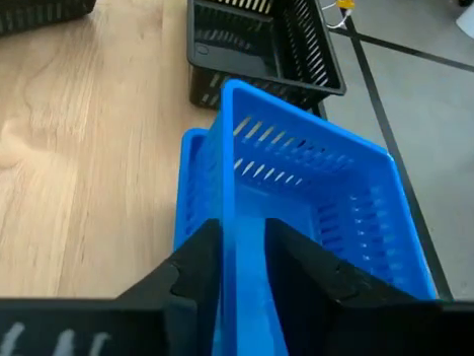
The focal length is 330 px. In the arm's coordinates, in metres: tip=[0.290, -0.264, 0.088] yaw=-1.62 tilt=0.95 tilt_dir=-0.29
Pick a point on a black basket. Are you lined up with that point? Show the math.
Black basket: pixel (259, 40)
Spot straight below the gripper: (177, 291)
Gap right in the picture ≈ 0.065 m
Gap up in the picture ≈ 0.232 m
Picture right, in the arm's axes = (cos(yaw), sin(yaw)) = (cos(-1.62), sin(-1.62)) = (-0.049, -0.999)
Picture up, in the arm's axes = (-sin(yaw), cos(yaw)) = (0.999, -0.049)
Move = gap right × picture right + gap up × picture up = 0.065 × (-0.049, -0.999) + 0.232 × (0.999, -0.049) = (0.229, -0.076) m
Goal = tip + move = (0.290, -0.264) + (0.229, -0.076) = (0.519, -0.340) m
Distance to move = √(0.229² + (-0.076)²) = 0.241 m
Lined up (within 0.02 m)? 0.241 ≥ 0.02, so no
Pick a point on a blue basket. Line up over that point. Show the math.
Blue basket: pixel (274, 164)
Spot straight below the gripper: (177, 291)
Gap right in the picture ≈ 0.036 m
Gap up in the picture ≈ 0.056 m
Picture right, in the arm's axes = (cos(yaw), sin(yaw)) = (cos(-1.62), sin(-1.62)) = (-0.049, -0.999)
Picture up, in the arm's axes = (-sin(yaw), cos(yaw)) = (0.999, -0.049)
Move = gap right × picture right + gap up × picture up = 0.036 × (-0.049, -0.999) + 0.056 × (0.999, -0.049) = (0.054, -0.039) m
Goal = tip + move = (0.290, -0.264) + (0.054, -0.039) = (0.344, -0.303) m
Distance to move = √(0.054² + (-0.039)²) = 0.067 m
Lined up already (within 0.02 m)? 0.067 ≥ 0.02, so no
